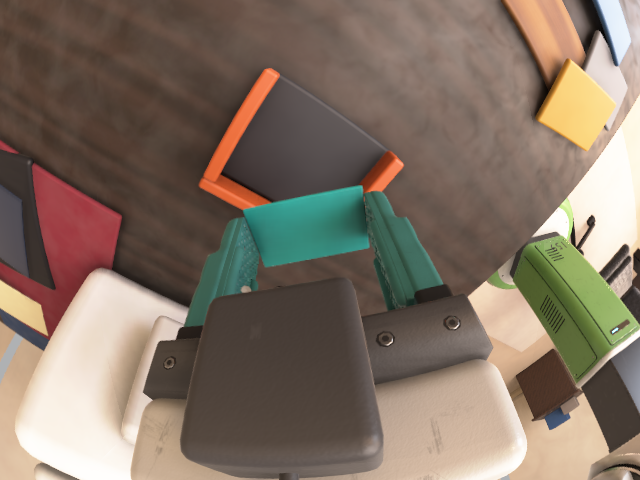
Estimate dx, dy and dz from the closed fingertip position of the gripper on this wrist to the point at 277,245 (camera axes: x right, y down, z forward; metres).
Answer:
(-0.018, 0.011, 0.006)

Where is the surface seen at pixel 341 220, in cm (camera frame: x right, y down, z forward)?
(1.2, -1.1, 15.6)

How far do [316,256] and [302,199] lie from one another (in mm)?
39

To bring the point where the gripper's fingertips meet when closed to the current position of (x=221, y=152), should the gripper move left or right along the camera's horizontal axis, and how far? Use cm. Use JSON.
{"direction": "left", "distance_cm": 7.8}

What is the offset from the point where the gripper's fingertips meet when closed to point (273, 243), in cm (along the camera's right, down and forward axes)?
(-2.0, 1.0, 0.5)

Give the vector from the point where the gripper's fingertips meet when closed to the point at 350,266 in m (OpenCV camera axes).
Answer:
(0.045, 0.042, 0.200)

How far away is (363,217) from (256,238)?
6.1cm

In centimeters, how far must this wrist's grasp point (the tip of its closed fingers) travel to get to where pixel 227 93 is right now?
16.3

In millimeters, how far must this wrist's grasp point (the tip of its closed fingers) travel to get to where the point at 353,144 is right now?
135

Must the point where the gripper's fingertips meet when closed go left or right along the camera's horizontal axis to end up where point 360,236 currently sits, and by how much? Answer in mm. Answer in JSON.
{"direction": "right", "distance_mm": 30}

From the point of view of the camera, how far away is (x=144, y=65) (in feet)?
0.649

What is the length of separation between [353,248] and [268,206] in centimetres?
5.6

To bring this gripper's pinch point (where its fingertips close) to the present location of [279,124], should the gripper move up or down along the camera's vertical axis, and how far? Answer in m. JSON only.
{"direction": "up", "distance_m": 0.096}

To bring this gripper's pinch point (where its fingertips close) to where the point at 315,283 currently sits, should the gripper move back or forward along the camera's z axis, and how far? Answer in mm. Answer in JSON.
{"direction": "back", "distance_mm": 102}

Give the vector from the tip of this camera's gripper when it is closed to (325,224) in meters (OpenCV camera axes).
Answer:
(0.010, -0.001, -0.001)

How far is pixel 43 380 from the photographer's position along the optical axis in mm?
167

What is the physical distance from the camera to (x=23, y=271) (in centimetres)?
30.2

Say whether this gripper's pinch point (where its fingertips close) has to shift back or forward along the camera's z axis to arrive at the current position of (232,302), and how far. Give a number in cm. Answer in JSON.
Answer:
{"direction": "back", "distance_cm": 10.3}

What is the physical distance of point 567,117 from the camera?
23.1 centimetres

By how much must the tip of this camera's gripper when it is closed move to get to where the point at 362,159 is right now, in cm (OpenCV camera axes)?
(4.8, -7.0, 11.0)
